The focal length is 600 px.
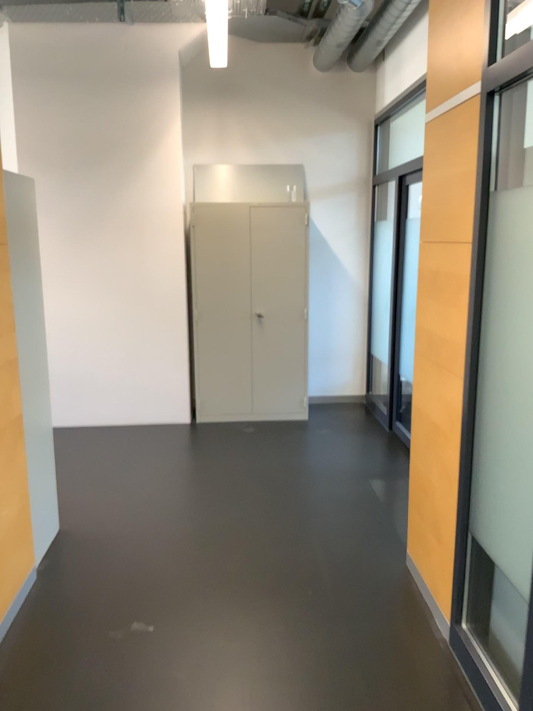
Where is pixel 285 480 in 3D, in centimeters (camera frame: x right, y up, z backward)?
(14, -89, -401)

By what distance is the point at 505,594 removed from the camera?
220cm

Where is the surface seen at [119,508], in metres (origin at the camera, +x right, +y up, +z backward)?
(-0.87, -0.96, -3.58)

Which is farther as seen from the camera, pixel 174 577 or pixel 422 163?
pixel 174 577

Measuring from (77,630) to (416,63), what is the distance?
12.9 feet

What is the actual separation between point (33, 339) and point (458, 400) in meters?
1.89

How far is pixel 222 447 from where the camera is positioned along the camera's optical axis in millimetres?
4668

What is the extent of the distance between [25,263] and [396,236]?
3.06 m

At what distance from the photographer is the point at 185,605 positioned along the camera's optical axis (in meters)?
2.62

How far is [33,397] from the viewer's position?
2789 mm

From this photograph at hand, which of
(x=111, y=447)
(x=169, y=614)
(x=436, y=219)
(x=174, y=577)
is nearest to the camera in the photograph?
(x=436, y=219)

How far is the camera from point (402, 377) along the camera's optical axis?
4.72 m

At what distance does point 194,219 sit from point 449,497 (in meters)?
3.38

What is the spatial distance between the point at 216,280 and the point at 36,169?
5.75 feet

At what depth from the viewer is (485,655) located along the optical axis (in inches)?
87.6

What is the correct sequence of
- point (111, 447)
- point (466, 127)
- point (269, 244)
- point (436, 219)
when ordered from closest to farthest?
point (466, 127), point (436, 219), point (111, 447), point (269, 244)

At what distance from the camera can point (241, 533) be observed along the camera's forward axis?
10.8 ft

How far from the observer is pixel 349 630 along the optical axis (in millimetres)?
2457

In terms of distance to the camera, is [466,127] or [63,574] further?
[63,574]

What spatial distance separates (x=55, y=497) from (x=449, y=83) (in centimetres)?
309

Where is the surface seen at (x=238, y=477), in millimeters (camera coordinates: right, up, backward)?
(-181, -882, -4051)

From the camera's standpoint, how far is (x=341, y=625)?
2.49 metres

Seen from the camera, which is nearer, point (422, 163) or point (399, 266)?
point (422, 163)
